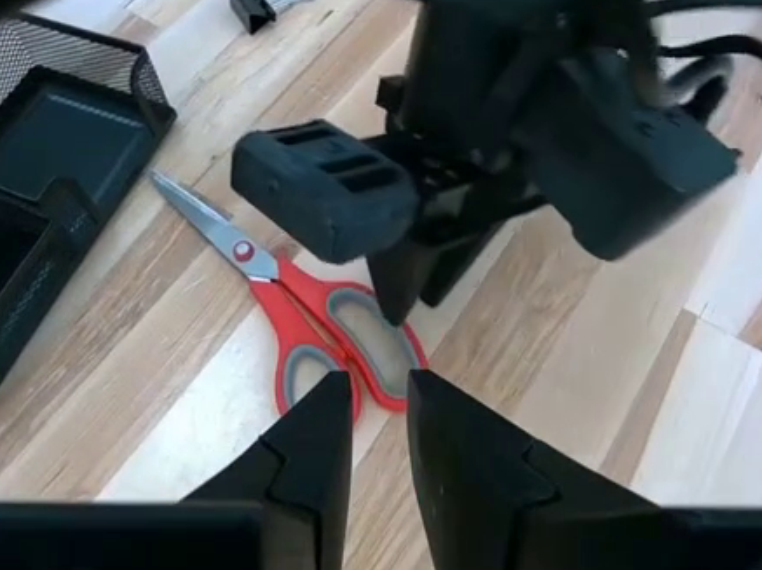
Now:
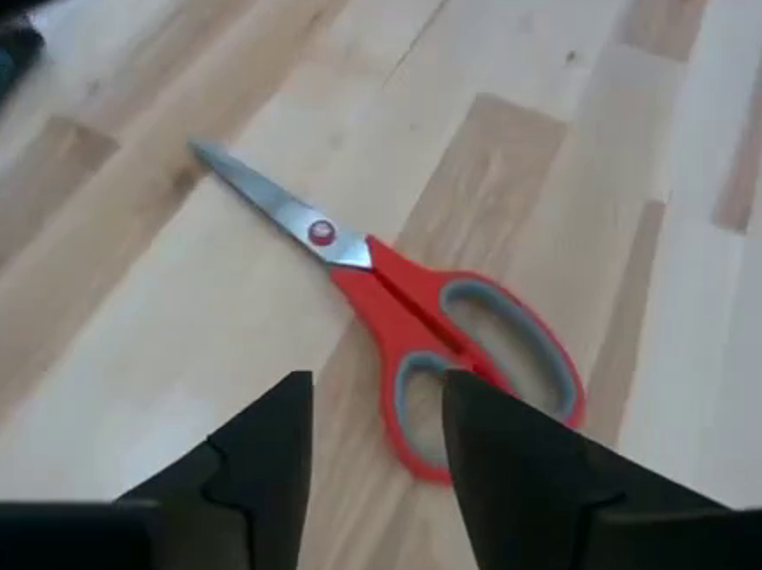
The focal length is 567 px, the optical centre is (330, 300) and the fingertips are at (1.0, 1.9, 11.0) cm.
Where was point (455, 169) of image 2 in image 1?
[511, 268]
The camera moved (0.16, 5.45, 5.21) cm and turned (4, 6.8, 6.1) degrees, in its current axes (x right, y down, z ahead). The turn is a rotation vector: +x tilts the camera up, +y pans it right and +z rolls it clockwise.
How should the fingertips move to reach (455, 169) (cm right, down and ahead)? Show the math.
Match in image 1: (511, 268)
Lens distortion: small
Corrected for the turn = (511, 268) rotated by (-4, -6.8, -6.1) degrees = (437, 293)
Shift in y = 293 - 169 = 124 px
Pixels from centre = 293 - 300 = -7 px
Depth = (focal length * move down - pixels from centre * move ahead) / shift = (567 * 5.45 - (-7) * 5.21) / 124 = (3090.15 - (-36.47)) / 124 = 3126.62 / 124 = 25.2 cm
Right of the camera = (x - centre x) * depth / focal length = (455 - 330) * 25.2 / 567 = 5.6 cm
Down from the camera = (y - centre y) * depth / focal length = (169 - 300) * 25.2 / 567 = -5.8 cm
Offset = (right, down, depth) - fingertips = (5.6, -5.8, 25.2) - (1.0, 1.9, 11.0) = (4.6, -7.7, 14.2) cm
Between the fingers? no
